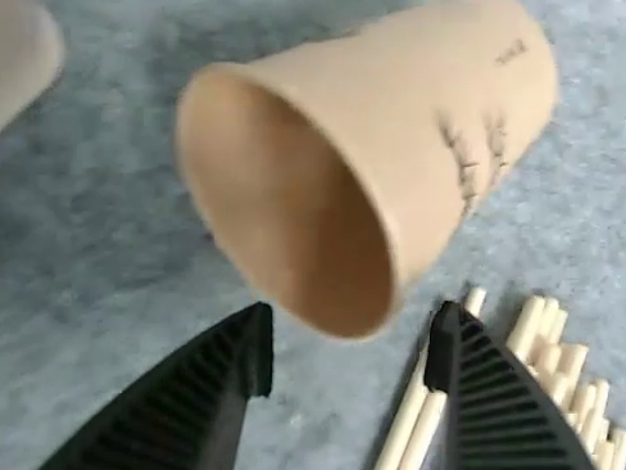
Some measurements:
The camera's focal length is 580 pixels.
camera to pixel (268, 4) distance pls 19.0 centimetres.
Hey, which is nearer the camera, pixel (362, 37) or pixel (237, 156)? Pixel (362, 37).
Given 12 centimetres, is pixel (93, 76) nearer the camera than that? No.
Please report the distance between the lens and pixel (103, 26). 16.9 centimetres.
